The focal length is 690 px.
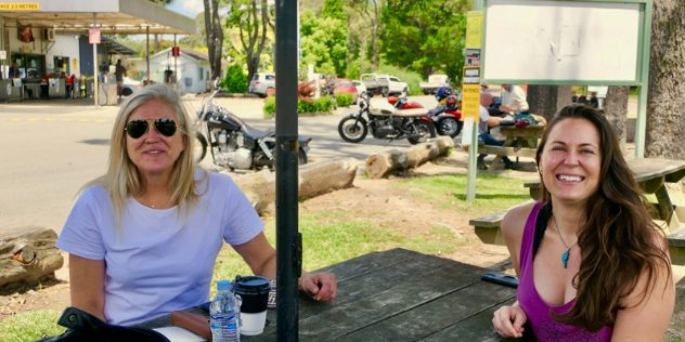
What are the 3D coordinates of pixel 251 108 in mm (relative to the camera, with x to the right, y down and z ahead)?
(-3669, -2527, 27953)

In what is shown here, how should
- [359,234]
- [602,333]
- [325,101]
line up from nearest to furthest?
[602,333], [359,234], [325,101]

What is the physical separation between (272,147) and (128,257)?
7688 millimetres

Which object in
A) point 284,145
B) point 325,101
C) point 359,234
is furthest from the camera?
point 325,101

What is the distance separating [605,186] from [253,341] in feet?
3.85

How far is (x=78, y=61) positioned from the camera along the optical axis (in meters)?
38.2

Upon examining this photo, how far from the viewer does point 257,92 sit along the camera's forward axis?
38.5 m

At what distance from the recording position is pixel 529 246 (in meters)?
2.28

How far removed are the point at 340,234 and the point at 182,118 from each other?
3.97 m

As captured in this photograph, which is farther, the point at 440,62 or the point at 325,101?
the point at 440,62

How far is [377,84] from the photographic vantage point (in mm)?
47156

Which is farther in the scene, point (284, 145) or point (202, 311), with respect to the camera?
point (202, 311)

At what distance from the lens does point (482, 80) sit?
7.63 meters

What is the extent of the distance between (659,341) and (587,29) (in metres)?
5.85

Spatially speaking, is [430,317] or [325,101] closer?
[430,317]

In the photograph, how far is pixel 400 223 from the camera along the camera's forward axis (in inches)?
280

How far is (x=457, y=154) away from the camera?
541 inches

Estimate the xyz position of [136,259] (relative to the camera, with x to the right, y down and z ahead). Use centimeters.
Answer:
(-72, 31, 241)

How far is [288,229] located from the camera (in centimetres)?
159

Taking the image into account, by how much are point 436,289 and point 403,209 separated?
5230mm

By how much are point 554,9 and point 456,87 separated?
53010 mm

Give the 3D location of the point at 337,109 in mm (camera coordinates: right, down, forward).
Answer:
(-193, -2427, 27328)

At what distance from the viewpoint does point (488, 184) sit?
981 centimetres
